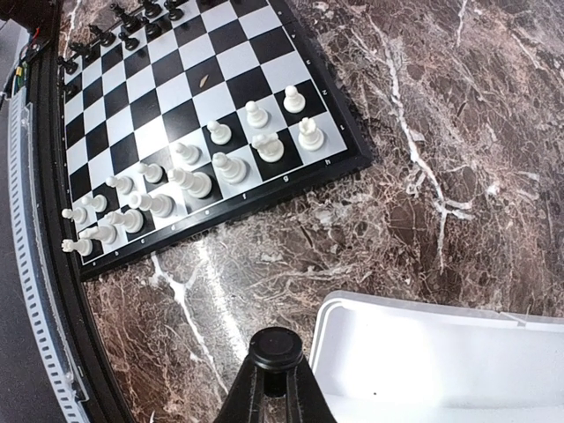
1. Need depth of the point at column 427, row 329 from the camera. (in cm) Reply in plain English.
The point at column 427, row 329 is at a depth of 18.8 cm.
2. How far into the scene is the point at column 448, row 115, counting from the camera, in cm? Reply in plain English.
The z-distance from the camera to the point at column 448, row 115 is 20.5 cm.
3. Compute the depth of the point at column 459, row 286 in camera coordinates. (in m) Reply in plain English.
From the lens, the point at column 459, row 286 is about 0.190 m away.
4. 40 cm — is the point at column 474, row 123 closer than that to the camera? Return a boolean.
true
